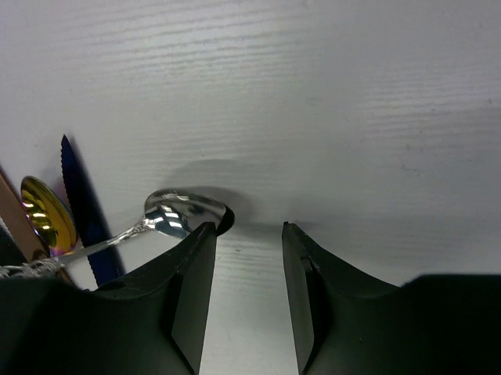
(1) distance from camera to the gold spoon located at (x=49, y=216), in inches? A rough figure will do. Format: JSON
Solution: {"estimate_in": 6}
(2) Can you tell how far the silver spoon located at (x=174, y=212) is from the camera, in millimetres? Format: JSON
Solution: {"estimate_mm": 150}
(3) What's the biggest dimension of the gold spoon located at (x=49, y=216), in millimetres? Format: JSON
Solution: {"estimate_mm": 45}
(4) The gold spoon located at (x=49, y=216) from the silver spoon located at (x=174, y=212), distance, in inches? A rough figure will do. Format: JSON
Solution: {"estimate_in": 3}
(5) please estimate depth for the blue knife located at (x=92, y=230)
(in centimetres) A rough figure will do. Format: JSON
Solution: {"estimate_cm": 17}
